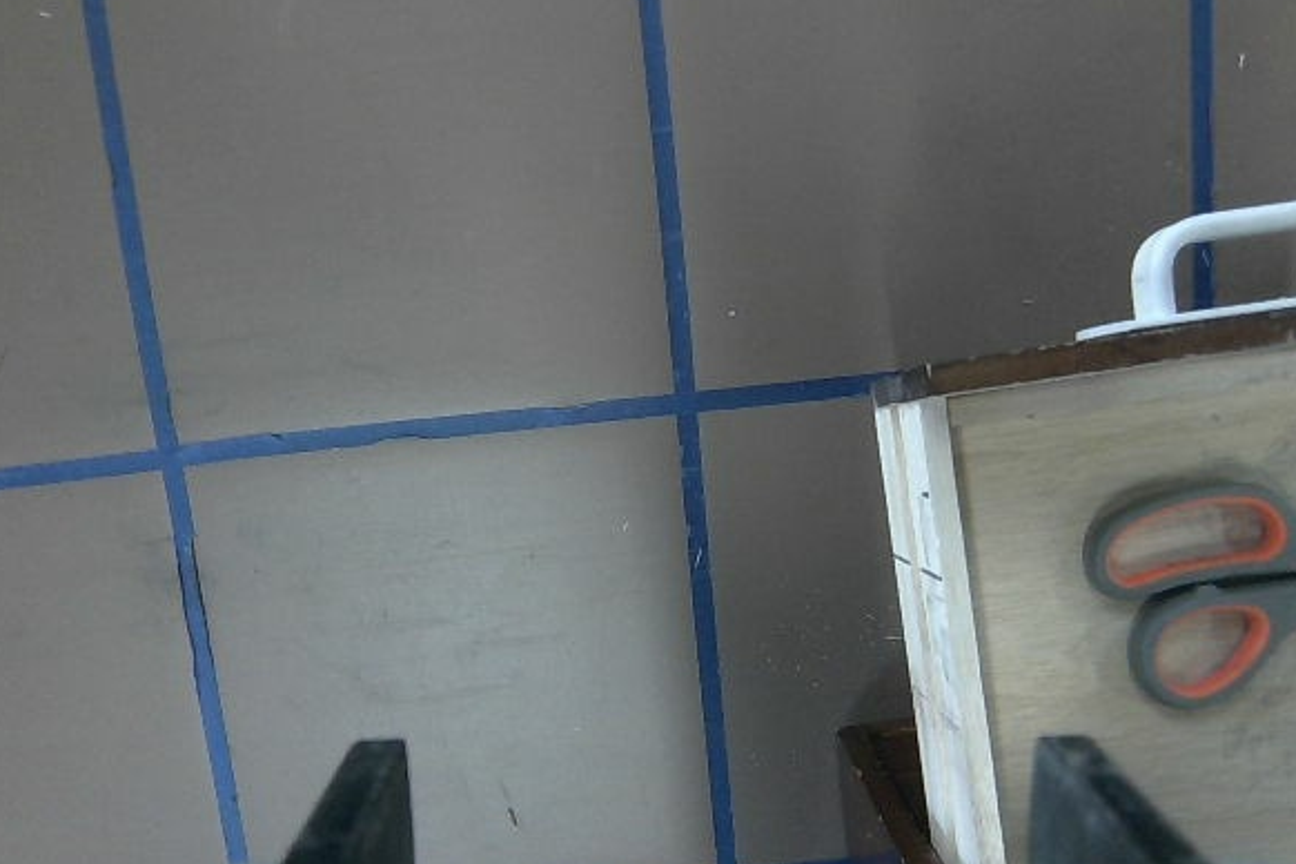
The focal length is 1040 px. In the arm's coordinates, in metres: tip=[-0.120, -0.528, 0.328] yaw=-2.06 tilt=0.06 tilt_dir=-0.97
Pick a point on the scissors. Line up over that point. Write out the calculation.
Scissors: at (1230, 571)
Going straight down, the gripper lands at: (665, 475)
Offset right in the image ≈ 0.195 m
Offset up in the image ≈ -0.021 m
Image right, in the arm's axes = (cos(yaw), sin(yaw)) = (cos(-2.06), sin(-2.06)) = (-0.470, -0.883)
Image up, in the arm's axes = (-sin(yaw), cos(yaw)) = (0.883, -0.470)
Move = offset right × image right + offset up × image up = 0.195 × (-0.470, -0.883) + (-0.021) × (0.883, -0.470) = (-0.110, -0.162) m
Target = tip + move = (-0.120, -0.528) + (-0.110, -0.162) = (-0.230, -0.690) m
Length of the move = √((-0.110)² + (-0.162)²) = 0.196 m
Already lined up (within 0.02 m)? 0.196 ≥ 0.02, so no
